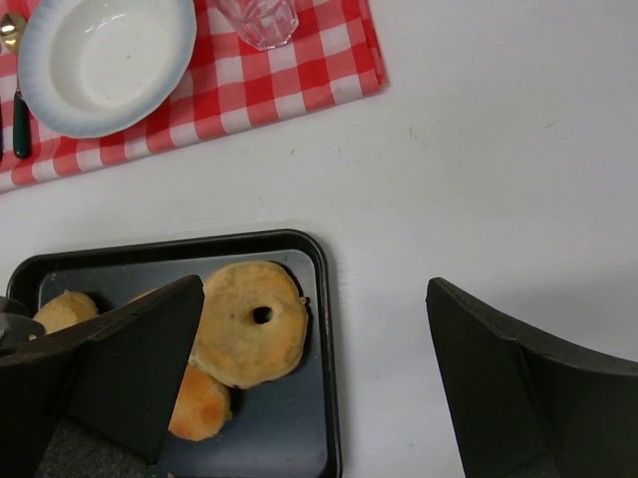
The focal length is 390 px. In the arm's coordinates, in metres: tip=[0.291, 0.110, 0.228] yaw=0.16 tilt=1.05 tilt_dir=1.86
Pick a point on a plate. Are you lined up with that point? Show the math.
Plate: pixel (101, 62)
Where the gripper would land if lowered straight down: (374, 295)
Offset right in the image ~ -0.295 m
Offset up in the image ~ 0.256 m
Image right, in the arm's axes = (cos(yaw), sin(yaw)) = (cos(0.16), sin(0.16)) = (0.987, 0.159)
Image up, in the arm's axes = (-sin(yaw), cos(yaw)) = (-0.159, 0.987)
Move = offset right * image right + offset up * image up = -0.295 * (0.987, 0.159) + 0.256 * (-0.159, 0.987) = (-0.332, 0.206) m
New position = tip + move = (0.291, 0.110) + (-0.332, 0.206) = (-0.041, 0.316) m
Length of the move = sqrt((-0.332)**2 + 0.206**2) = 0.391 m
Lined up (within 0.02 m)? 0.391 >= 0.02, so no
